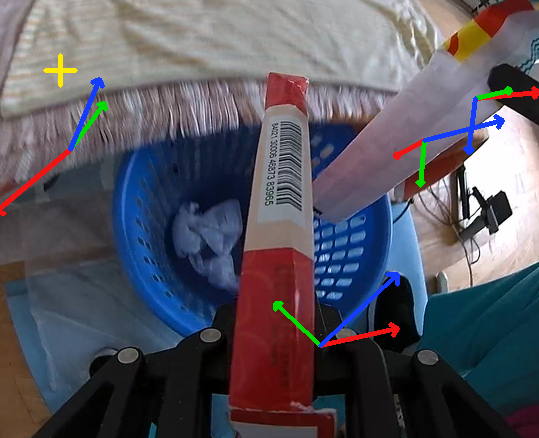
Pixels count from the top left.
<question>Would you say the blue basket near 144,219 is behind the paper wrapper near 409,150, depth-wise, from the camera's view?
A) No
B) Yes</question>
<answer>B</answer>
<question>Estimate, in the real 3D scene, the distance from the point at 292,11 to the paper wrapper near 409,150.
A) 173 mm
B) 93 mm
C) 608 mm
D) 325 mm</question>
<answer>A</answer>
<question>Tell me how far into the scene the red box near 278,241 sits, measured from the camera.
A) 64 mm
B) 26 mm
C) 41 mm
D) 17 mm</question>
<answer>A</answer>
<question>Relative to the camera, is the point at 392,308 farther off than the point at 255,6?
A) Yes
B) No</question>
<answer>A</answer>
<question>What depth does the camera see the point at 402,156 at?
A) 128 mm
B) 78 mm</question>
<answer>A</answer>
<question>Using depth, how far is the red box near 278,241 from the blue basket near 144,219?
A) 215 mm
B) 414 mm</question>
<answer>A</answer>
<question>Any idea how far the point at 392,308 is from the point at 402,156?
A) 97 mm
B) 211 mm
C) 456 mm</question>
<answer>C</answer>
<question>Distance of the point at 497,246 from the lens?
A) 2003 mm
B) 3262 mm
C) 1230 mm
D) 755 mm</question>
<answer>D</answer>
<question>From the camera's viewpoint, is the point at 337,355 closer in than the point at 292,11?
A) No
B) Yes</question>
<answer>B</answer>
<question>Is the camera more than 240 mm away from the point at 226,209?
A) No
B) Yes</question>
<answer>B</answer>
